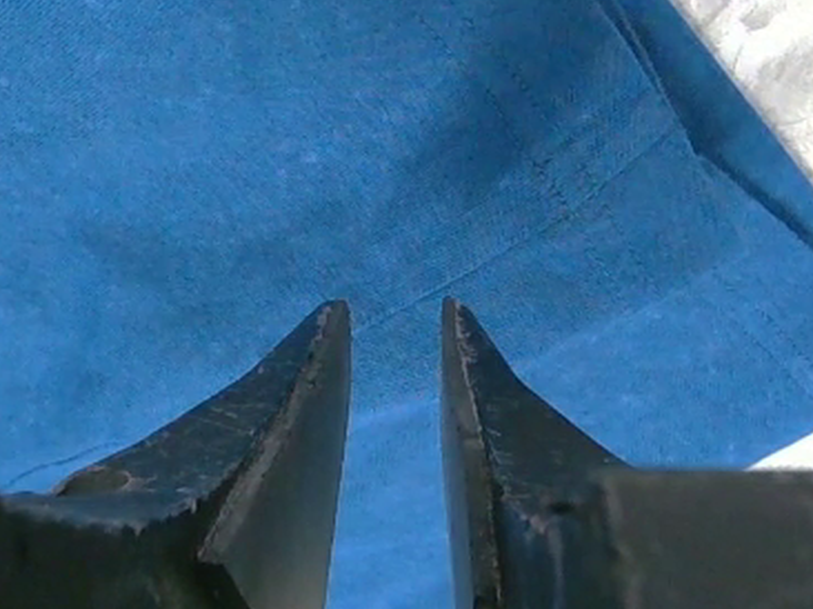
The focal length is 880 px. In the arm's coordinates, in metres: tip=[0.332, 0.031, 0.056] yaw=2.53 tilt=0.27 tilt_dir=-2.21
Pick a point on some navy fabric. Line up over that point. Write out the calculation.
Navy fabric: at (256, 32)
Where the gripper would land: (399, 203)
Error right in the picture ≈ -0.025 m
Error up in the picture ≈ 0.037 m
Picture right, in the arm's axes = (cos(yaw), sin(yaw)) = (cos(2.53), sin(2.53)) = (-0.819, 0.574)
Picture up, in the arm's axes = (-sin(yaw), cos(yaw)) = (-0.574, -0.819)
Move = error right * picture right + error up * picture up = -0.025 * (-0.819, 0.574) + 0.037 * (-0.574, -0.819) = (-0.001, -0.045) m
New position = tip + move = (0.332, 0.031) + (-0.001, -0.045) = (0.331, -0.014) m
Distance to move = sqrt((-0.001)^2 + (-0.045)^2) = 0.045 m
Already lined up (within 0.02 m)? 0.045 >= 0.02, so no
